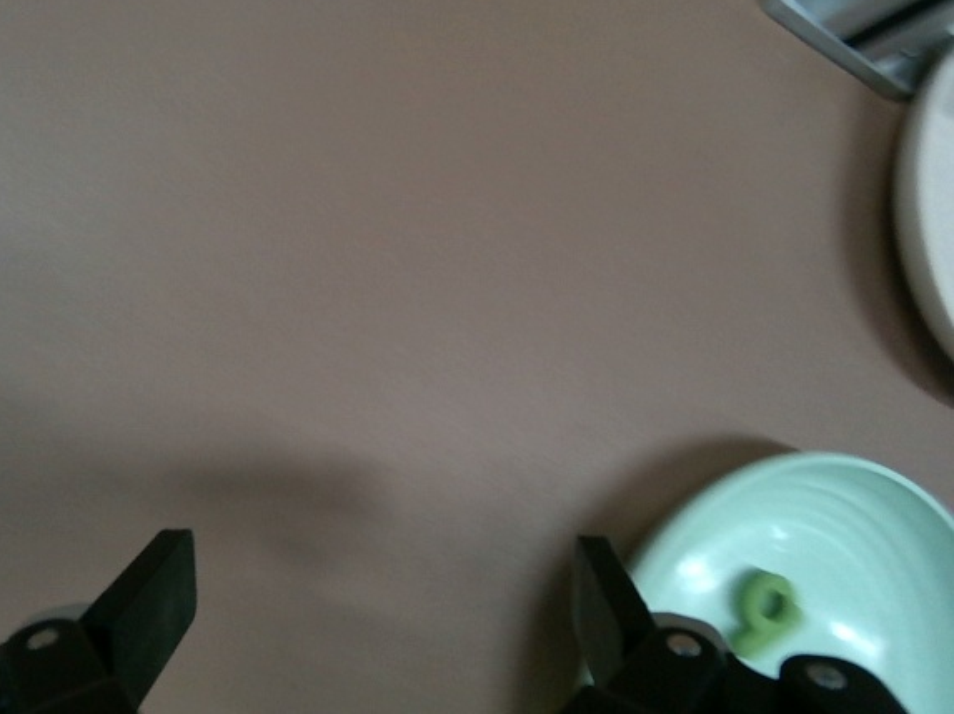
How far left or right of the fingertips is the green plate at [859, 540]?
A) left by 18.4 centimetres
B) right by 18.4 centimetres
B
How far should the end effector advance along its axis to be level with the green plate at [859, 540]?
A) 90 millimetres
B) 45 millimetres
A
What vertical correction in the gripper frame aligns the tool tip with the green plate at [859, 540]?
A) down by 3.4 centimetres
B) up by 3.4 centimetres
A
